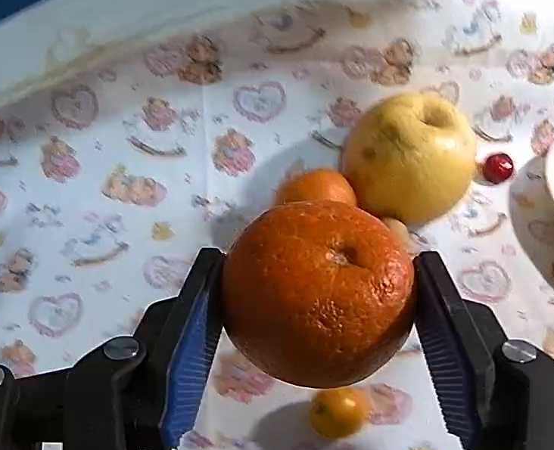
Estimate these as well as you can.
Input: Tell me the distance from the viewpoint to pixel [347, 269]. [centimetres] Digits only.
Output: 10.3
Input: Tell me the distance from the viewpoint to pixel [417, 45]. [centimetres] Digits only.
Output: 28.7
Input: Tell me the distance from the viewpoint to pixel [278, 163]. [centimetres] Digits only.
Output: 33.8
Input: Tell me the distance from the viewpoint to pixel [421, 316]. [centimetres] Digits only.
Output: 10.5
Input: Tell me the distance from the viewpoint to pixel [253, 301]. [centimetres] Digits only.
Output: 10.3
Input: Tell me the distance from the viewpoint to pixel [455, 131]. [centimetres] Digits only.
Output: 27.0
